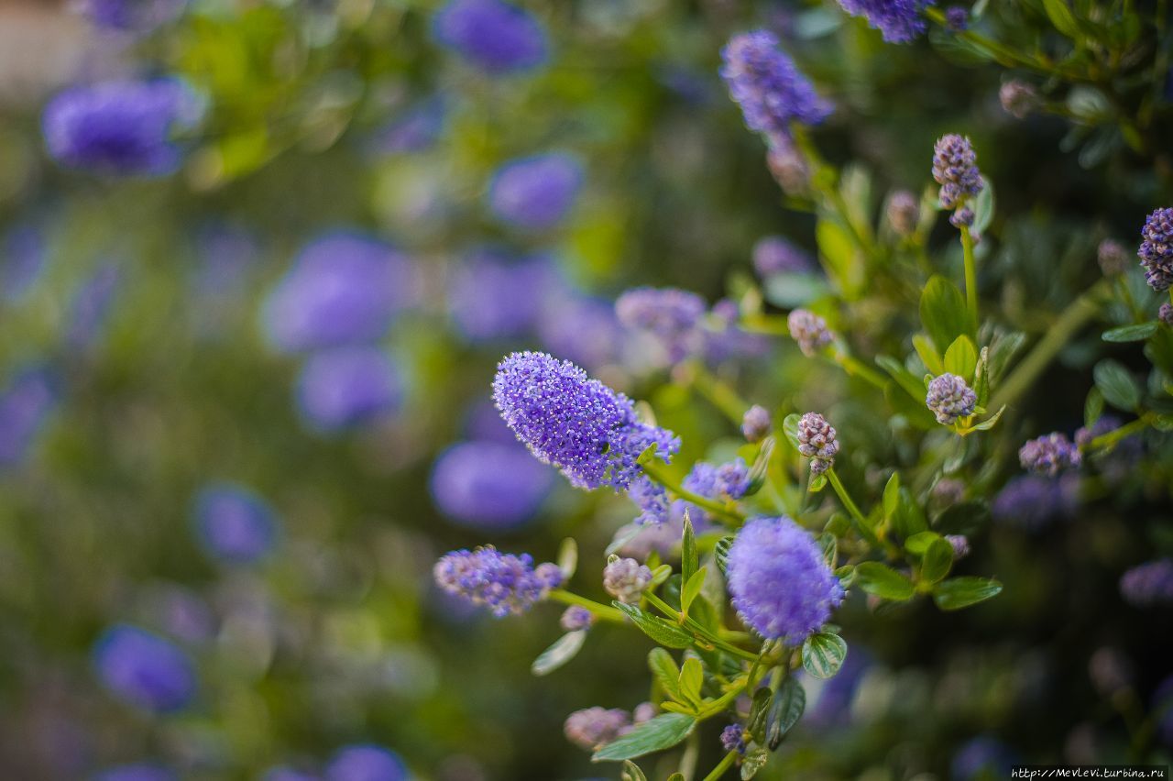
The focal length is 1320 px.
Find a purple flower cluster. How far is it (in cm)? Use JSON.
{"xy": [575, 420], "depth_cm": 26.5}
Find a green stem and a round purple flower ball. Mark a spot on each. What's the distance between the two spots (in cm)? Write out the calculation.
Green stem: at (1048, 346), depth ≈ 33.1 cm
Round purple flower ball: at (121, 126), depth ≈ 41.4 cm
Gap in the image plane ≈ 27.1 cm
Depth gap = 41.4 − 33.1 = 8.3 cm
Straight-line distance = √(gap in the image plane² + depth gap²) = √(27.1² + 8.3²) = 28.3 cm
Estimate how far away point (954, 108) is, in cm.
40.1
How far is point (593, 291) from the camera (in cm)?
55.4
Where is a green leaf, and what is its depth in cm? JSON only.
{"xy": [648, 738], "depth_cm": 27.1}
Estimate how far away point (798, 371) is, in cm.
42.0
